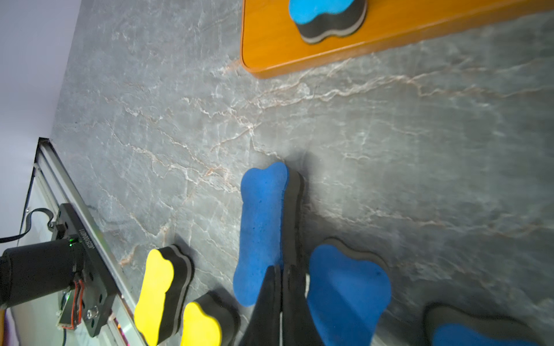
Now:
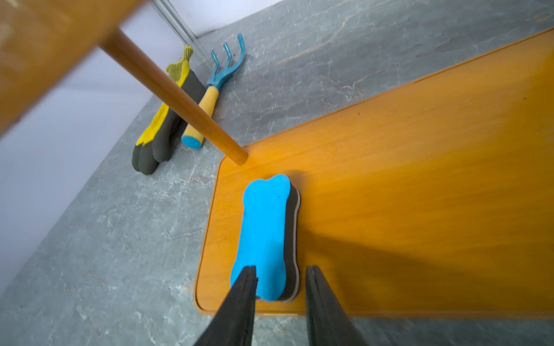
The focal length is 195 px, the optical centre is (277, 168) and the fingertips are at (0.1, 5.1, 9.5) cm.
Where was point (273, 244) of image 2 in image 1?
out of view
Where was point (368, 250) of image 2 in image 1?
out of view
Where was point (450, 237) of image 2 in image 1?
out of view
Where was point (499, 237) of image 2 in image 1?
out of view
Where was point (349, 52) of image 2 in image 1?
out of view
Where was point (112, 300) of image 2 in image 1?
[157, 96]
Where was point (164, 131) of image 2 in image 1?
out of view
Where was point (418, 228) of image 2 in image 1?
out of view
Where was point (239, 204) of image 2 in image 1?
out of view
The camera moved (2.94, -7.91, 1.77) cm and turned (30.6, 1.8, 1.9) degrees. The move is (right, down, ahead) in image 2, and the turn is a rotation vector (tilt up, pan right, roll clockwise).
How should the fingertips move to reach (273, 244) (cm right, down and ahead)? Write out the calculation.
In image 1: out of view, so can't triangulate
Depth by eye ≈ 11.1 cm
Right of the camera ≈ -0.2 cm
Down from the camera ≈ 4.0 cm
Offset = (right, down, depth) - fingertips = (-0.2, 4.0, 11.1) - (0.1, 5.1, 9.5) = (-0.3, -1.1, 1.6) cm
Between the fingers? no
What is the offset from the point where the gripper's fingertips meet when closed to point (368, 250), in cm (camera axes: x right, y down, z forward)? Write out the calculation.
In image 1: out of view, so can't triangulate
Depth by eye ≈ 11.1 cm
Right of the camera ≈ 5.1 cm
Down from the camera ≈ 4.4 cm
Offset = (right, down, depth) - fingertips = (5.1, 4.4, 11.1) - (0.1, 5.1, 9.5) = (5.0, -0.7, 1.6) cm
Between the fingers? no
